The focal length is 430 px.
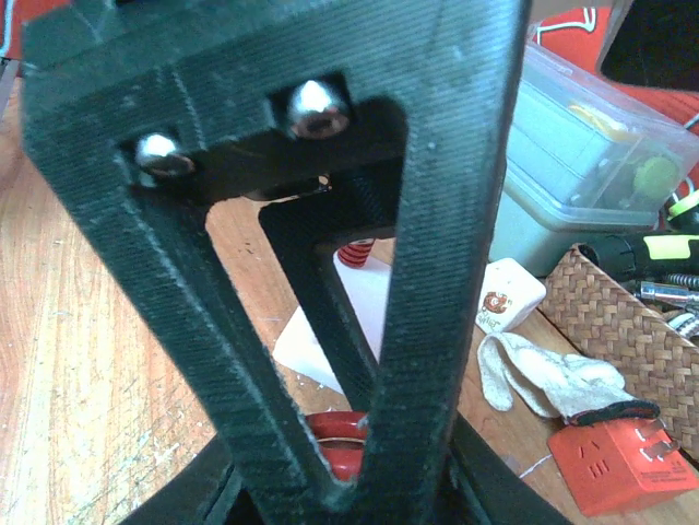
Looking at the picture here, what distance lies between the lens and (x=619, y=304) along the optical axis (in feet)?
1.376

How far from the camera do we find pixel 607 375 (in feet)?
1.192

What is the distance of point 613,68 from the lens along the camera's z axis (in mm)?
88

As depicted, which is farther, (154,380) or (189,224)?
(154,380)

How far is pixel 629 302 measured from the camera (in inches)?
16.24

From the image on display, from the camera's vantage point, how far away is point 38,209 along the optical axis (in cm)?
35.5

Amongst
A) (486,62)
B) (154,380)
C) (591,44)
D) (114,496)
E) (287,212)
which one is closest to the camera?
(486,62)

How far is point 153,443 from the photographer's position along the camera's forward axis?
0.819ft

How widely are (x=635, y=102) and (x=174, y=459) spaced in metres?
0.607

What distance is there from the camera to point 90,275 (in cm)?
32.3

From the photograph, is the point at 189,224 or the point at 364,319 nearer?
the point at 189,224

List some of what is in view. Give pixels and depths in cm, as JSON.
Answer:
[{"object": "red spring", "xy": [347, 438], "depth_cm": 9.5}]

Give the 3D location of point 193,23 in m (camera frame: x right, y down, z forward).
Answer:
(-0.016, -0.025, 0.045)

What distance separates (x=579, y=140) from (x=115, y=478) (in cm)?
48.7

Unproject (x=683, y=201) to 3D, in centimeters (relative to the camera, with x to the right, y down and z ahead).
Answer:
(38.7, -6.7, 48.1)

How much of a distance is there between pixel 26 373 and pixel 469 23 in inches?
12.24

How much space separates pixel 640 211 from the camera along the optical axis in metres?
0.508

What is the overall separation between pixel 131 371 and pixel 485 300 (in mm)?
316
